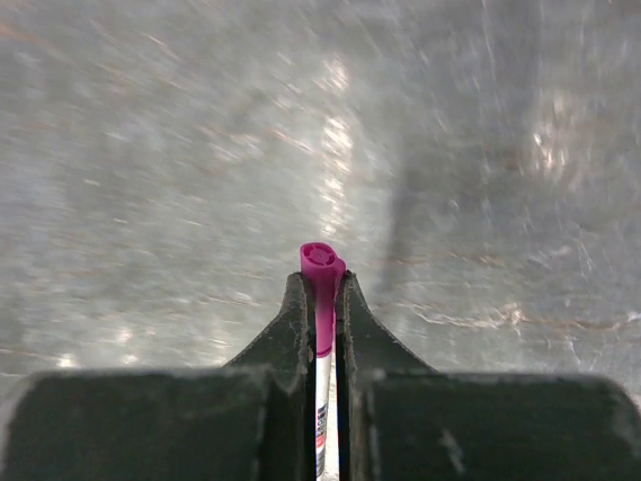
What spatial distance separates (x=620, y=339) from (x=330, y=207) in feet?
0.430

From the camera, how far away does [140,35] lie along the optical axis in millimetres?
200

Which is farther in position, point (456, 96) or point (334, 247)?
point (334, 247)

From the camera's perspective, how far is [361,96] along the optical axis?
0.571ft

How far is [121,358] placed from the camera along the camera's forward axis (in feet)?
0.990

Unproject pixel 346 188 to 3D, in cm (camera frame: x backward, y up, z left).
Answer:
(-19.2, 2.3, -1.1)

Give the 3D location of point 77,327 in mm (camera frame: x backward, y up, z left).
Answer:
(-307, -60, 167)

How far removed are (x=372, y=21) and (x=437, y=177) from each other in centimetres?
6.4

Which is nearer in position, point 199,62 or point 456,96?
point 456,96

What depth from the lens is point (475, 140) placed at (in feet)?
0.539

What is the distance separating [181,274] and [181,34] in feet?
0.408

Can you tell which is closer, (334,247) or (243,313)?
(334,247)

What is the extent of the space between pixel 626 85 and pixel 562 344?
0.104 m

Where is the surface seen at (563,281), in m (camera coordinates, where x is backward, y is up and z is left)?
(-0.172, -0.016, -0.097)

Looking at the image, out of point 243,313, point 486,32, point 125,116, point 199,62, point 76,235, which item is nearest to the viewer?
point 486,32

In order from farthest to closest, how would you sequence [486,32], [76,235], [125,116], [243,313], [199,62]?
[76,235] → [243,313] → [125,116] → [199,62] → [486,32]

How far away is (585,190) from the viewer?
0.157 meters

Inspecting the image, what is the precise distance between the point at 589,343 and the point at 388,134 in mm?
120

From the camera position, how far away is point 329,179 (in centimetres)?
19.3

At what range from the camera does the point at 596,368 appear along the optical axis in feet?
0.595

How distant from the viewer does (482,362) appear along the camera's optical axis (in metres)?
0.200

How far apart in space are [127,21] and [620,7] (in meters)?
0.196

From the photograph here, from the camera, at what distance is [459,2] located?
0.149 meters
